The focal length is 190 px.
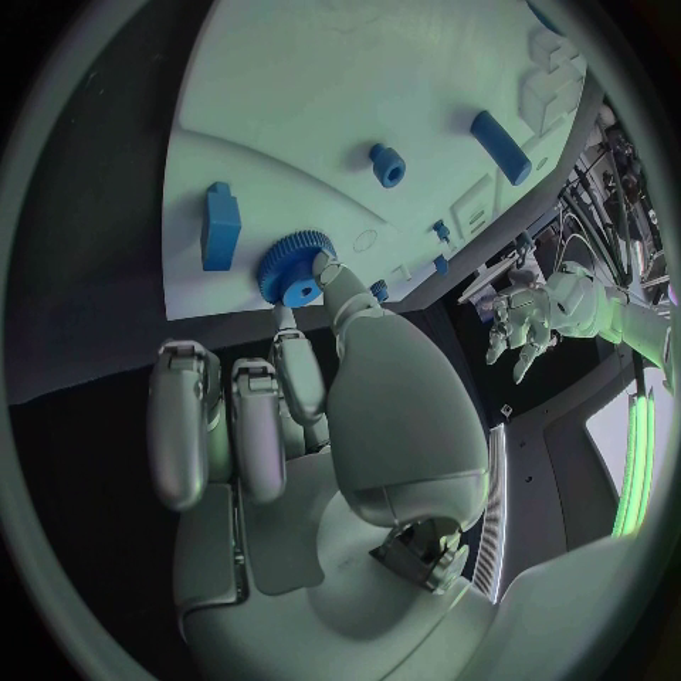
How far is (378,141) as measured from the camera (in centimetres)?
6.7

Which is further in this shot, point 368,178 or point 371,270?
point 371,270

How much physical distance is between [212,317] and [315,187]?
0.12 metres

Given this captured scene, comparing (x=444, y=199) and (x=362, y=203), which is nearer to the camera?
(x=362, y=203)

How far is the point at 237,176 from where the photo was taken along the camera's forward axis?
6.4 centimetres

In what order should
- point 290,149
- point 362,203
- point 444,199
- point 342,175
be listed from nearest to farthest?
point 290,149, point 342,175, point 362,203, point 444,199

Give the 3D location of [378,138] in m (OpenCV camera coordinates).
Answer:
(0.019, -0.072, 0.066)

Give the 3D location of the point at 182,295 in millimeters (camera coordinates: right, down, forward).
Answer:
(-102, -24, 102)

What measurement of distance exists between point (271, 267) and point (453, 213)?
0.20 meters

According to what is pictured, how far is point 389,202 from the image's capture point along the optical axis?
10.9 centimetres

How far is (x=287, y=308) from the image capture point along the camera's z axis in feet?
0.44

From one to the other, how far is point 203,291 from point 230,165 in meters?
0.08

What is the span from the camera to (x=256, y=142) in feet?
0.16

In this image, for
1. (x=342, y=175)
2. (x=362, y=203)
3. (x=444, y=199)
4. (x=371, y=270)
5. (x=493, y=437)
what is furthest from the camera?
(x=493, y=437)

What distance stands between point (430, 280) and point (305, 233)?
352 millimetres

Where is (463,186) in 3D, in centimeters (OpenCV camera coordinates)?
(12.2, -11.8, 13.6)

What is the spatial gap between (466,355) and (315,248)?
3082 millimetres

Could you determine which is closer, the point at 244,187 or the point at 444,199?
the point at 244,187

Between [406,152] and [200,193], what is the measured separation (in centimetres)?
10.0

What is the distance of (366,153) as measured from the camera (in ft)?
0.23

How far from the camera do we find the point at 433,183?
108 millimetres

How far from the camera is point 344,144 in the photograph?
2.50 inches

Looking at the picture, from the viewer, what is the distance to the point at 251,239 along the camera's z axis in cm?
9.8
